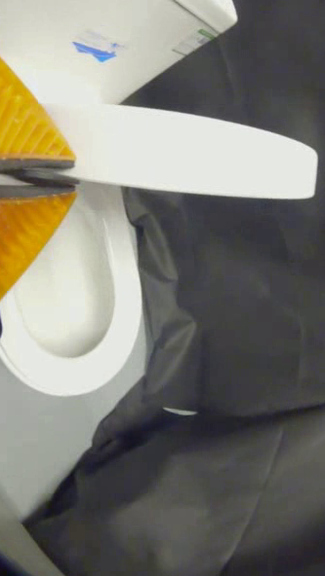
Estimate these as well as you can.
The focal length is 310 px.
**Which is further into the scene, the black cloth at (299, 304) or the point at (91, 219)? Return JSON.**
{"answer": "black cloth at (299, 304)"}

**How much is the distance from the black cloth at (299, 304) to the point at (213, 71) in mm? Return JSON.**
{"answer_mm": 786}

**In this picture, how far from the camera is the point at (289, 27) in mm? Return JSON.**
{"answer_mm": 545}

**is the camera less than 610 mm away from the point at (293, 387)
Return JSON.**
{"answer": false}

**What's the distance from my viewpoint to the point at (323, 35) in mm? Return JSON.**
{"answer_mm": 496}

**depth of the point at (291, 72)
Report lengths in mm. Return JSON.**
{"answer_mm": 613}

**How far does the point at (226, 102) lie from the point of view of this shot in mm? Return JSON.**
{"answer_mm": 793}

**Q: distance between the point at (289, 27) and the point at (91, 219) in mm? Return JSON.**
{"answer_mm": 768}

